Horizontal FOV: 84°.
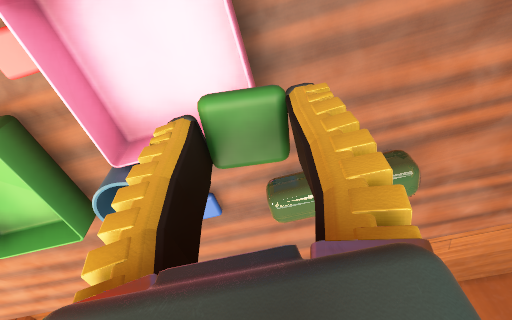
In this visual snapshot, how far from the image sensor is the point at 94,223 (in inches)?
16.15

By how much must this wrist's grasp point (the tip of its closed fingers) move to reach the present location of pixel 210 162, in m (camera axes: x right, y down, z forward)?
(-0.018, 0.015, 0.004)

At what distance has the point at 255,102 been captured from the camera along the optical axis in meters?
0.127

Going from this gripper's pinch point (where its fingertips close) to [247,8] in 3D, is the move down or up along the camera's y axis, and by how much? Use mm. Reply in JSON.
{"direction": "up", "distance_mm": 120}

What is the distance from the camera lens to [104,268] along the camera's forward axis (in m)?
0.075

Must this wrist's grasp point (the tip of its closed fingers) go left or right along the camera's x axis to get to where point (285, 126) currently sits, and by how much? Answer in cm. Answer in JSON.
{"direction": "right", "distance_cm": 1.9}

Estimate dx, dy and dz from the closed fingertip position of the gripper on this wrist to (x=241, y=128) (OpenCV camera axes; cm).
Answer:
(-0.2, -0.1, -0.6)

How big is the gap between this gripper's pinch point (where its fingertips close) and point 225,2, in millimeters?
119

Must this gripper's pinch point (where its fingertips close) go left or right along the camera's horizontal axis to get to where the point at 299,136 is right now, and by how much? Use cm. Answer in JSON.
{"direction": "right", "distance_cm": 2.0}

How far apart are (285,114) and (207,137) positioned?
39 mm

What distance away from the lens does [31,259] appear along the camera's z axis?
1.493 ft

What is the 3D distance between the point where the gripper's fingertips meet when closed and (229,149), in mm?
12

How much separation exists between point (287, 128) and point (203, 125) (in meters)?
0.040

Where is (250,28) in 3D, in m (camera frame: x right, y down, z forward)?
(-0.005, -0.121, 0.261)

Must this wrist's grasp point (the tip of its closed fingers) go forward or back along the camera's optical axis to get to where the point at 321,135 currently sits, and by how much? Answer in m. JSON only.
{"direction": "back", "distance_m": 0.045}

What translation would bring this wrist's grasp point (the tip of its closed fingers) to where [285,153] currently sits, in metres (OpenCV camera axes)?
(0.020, 0.011, 0.005)

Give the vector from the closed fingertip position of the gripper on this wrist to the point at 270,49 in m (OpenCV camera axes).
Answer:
(0.019, -0.092, 0.134)

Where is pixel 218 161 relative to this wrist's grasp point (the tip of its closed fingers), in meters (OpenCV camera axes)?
(-0.014, 0.015, 0.005)

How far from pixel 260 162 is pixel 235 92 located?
0.039m

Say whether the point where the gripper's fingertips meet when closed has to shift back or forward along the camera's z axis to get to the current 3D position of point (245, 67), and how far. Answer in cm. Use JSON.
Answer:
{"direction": "forward", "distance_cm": 9.3}
